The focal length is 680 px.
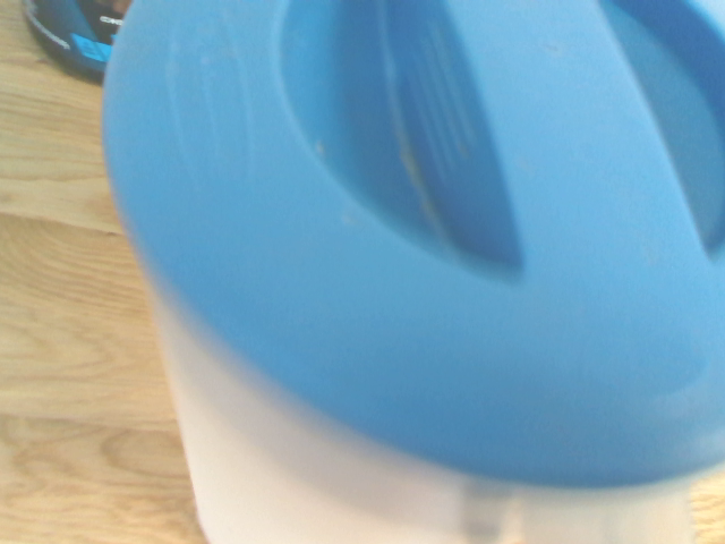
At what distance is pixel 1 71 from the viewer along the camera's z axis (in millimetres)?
383

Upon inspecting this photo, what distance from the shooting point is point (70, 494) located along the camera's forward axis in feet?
0.934

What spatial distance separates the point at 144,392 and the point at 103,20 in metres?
0.191

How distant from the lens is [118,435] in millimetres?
301

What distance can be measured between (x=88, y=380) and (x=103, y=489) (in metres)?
0.049

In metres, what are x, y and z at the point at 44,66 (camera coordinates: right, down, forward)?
(-0.181, -0.113, 0.393)

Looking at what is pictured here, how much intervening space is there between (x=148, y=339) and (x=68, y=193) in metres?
0.092

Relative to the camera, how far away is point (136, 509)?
11.36 inches

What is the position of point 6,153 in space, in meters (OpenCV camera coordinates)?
(-0.184, -0.058, 0.358)

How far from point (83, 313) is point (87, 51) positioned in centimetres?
14.6

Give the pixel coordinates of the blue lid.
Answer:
(453,228)

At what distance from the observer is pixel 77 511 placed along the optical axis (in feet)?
0.926

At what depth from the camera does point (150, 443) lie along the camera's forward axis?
0.303m

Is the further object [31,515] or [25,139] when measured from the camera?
[25,139]

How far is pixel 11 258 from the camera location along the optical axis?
330mm

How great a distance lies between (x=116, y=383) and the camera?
31.3 centimetres
